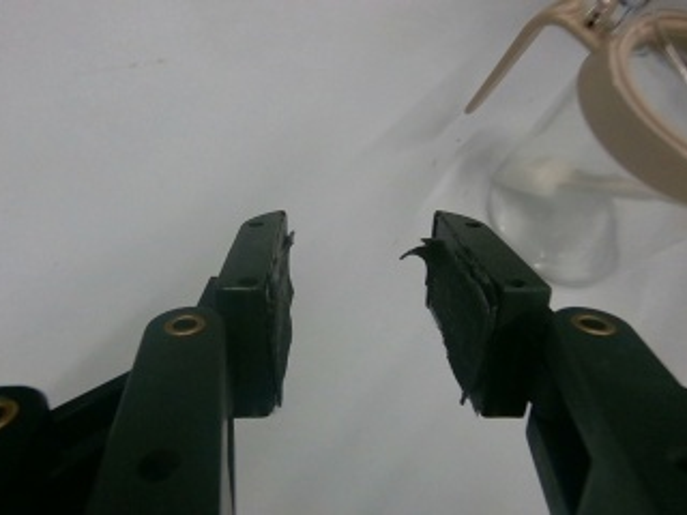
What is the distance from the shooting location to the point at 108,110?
0.724ft

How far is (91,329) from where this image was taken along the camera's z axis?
0.580 ft

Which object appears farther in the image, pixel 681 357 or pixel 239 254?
pixel 681 357

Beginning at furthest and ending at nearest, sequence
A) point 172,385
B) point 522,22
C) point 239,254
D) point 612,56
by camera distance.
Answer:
point 522,22
point 612,56
point 239,254
point 172,385

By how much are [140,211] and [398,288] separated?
12.0cm

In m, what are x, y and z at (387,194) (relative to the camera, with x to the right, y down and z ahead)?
(0.022, -0.031, 0.233)

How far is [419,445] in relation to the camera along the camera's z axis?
18.4 centimetres

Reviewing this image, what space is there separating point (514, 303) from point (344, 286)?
132 mm

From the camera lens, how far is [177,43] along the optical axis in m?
0.247

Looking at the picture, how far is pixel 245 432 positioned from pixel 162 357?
0.118m

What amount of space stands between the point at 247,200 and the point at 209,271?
0.040 metres

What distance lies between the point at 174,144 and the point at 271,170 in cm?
4.8

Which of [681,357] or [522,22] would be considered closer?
[681,357]

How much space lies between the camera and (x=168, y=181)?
0.211 m

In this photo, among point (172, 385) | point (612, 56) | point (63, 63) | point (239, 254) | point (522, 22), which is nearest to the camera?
point (172, 385)

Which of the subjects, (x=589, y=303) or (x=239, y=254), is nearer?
(x=239, y=254)

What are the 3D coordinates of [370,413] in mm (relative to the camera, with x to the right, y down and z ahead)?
(10, 62, 185)

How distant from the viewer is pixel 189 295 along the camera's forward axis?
190 mm

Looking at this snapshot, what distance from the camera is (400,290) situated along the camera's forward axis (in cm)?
21.2

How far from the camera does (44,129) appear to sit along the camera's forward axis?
0.210m

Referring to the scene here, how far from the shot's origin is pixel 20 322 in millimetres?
172

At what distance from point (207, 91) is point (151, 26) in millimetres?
54

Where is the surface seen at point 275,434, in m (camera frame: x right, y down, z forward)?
(-0.026, 0.067, 0.174)
